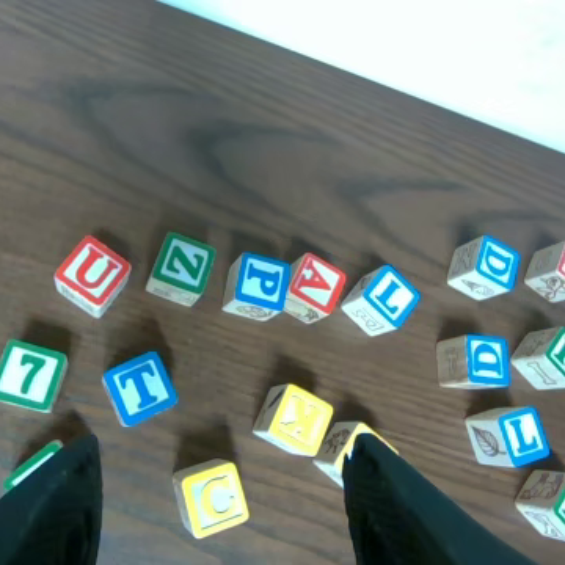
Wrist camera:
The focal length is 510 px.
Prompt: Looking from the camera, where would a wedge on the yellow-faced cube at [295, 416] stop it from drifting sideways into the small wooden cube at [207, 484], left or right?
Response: Left.

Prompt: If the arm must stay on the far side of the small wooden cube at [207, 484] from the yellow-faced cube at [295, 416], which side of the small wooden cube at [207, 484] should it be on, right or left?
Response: Left.

